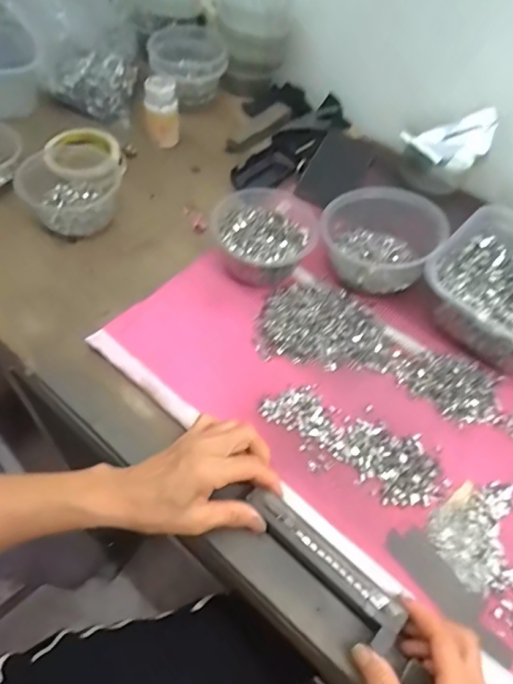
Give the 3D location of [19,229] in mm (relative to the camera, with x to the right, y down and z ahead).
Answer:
(-281, -134, 585)

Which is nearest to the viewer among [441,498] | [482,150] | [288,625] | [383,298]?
[288,625]

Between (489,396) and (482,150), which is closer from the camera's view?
(489,396)

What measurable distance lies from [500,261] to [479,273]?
0.037 meters

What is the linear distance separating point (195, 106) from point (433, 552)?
0.653 meters

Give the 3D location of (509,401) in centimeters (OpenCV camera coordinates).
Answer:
(25.9, 6.1, 50.4)

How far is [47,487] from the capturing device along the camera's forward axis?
38.5 centimetres

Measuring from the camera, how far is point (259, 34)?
0.719m

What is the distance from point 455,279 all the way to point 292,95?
43.1 cm

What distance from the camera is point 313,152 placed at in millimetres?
698

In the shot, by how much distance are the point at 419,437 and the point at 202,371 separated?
0.217m

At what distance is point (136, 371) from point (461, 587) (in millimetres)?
338

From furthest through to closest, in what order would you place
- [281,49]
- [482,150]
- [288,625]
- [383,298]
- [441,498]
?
[281,49] → [482,150] → [383,298] → [441,498] → [288,625]

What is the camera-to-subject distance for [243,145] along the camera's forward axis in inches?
27.77

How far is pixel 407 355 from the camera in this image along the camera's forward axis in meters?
0.522

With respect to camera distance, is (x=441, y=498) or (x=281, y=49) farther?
(x=281, y=49)

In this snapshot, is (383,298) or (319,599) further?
(383,298)

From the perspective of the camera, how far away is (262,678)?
0.535 meters

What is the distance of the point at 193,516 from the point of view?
38.4 centimetres

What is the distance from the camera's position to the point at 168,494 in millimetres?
380

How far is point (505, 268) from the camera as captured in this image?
564mm

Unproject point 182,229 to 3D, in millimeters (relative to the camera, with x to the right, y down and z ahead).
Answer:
(-91, -138, 605)

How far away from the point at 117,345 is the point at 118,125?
38.7cm
